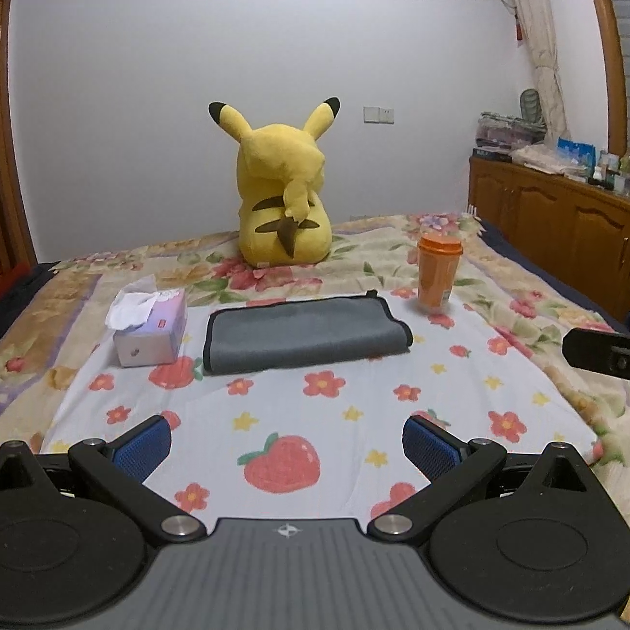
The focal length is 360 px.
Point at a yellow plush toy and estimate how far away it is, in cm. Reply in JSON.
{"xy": [284, 222], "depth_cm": 80.0}
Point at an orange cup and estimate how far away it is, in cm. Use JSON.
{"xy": [440, 252], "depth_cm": 55.0}
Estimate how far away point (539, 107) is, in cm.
139.5
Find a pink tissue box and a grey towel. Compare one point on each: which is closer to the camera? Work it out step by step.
Pink tissue box: pixel (155, 342), depth ≈ 49.3 cm
Grey towel: pixel (300, 333), depth ≈ 54.7 cm
Compare the depths: 49.3 < 54.7
Answer: pink tissue box
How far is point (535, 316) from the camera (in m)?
0.630
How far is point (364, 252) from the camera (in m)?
0.937
